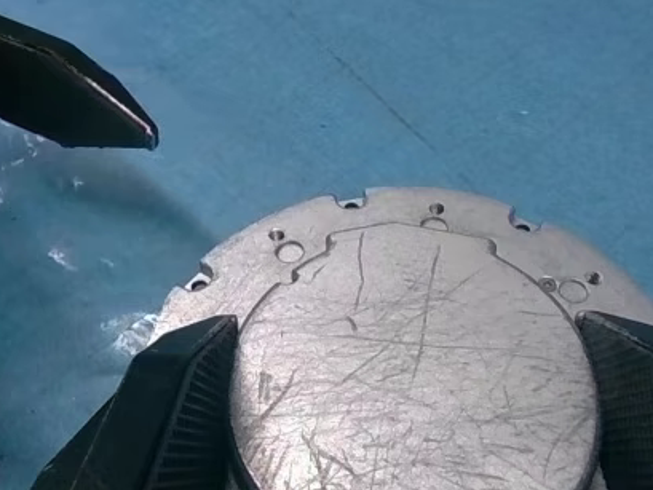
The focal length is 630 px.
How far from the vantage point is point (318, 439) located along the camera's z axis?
8.7cm

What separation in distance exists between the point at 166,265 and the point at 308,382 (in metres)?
0.082

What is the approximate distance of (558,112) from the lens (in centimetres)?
19.1

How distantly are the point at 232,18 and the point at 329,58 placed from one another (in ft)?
0.148

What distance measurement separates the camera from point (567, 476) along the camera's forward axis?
8.2 cm

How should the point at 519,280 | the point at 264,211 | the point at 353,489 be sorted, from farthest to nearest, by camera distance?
the point at 264,211
the point at 519,280
the point at 353,489

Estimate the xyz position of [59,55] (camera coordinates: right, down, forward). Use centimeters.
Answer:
(-6.2, -4.4, 14.9)

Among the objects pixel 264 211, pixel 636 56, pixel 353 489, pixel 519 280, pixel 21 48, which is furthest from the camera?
pixel 636 56

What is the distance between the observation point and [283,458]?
0.280 ft

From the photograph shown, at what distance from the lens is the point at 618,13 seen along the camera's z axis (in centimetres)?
21.9

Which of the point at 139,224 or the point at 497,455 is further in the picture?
the point at 139,224

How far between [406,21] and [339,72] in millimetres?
36

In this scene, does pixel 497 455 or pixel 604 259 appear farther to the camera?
pixel 604 259

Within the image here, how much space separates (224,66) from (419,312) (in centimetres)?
14.4

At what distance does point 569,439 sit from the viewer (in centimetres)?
8.5

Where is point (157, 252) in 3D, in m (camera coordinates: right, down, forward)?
(-0.045, 0.002, 0.167)

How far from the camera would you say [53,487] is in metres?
0.064

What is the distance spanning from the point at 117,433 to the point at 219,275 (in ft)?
0.152

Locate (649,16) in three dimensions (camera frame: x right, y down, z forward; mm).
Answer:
(111, -79, 218)

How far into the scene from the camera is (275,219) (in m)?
0.122

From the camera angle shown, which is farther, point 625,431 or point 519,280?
point 519,280

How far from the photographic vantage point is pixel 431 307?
10.1cm

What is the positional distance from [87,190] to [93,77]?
0.146 feet
